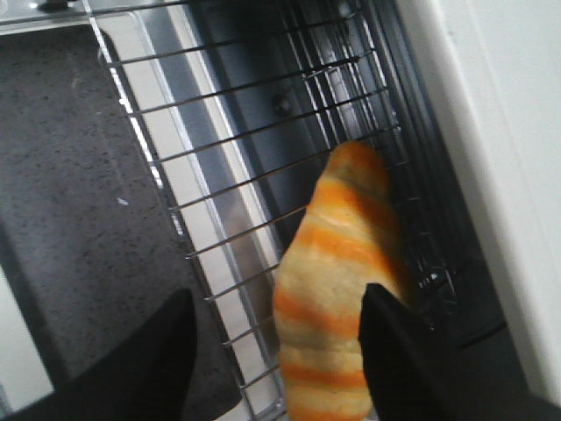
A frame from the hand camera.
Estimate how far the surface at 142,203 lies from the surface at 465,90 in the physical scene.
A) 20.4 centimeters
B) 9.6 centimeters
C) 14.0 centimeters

A) 20.4 centimeters

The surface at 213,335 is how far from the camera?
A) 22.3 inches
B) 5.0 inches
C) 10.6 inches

C) 10.6 inches

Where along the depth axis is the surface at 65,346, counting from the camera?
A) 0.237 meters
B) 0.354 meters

A) 0.237 meters

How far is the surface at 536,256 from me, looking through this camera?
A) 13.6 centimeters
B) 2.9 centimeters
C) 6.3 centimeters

A) 13.6 centimeters

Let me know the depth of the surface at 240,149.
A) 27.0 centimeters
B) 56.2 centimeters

A) 27.0 centimeters

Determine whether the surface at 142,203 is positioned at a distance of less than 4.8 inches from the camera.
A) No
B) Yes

A) No

